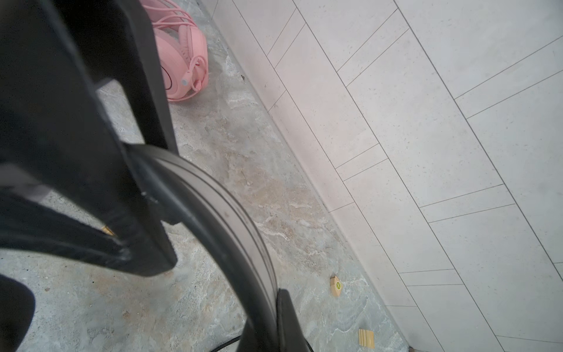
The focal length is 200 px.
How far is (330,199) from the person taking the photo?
0.573 meters

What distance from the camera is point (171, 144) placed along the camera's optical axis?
0.286 ft

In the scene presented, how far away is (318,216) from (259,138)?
9.82 inches

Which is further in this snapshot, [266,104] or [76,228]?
[266,104]

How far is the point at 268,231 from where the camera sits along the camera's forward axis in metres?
0.423

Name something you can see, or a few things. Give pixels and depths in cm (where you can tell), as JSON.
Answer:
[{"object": "pink headphones", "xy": [182, 61], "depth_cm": 33.2}, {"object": "headband", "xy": [232, 219]}]

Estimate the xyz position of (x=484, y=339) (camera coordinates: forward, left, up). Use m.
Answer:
(0.450, -0.489, -0.318)

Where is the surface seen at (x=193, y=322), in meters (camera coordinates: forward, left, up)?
(0.294, 0.114, -0.184)

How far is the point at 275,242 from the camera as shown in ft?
1.388

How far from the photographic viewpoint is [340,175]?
527 millimetres

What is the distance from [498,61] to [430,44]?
0.303ft

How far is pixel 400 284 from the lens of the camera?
0.535 m

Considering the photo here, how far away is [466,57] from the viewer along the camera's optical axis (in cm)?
31.3

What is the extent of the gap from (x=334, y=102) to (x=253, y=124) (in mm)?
203

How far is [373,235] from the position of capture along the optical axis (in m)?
0.532

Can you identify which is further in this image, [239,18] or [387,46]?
[239,18]

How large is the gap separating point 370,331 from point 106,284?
1.712ft

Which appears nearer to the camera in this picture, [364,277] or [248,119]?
[248,119]
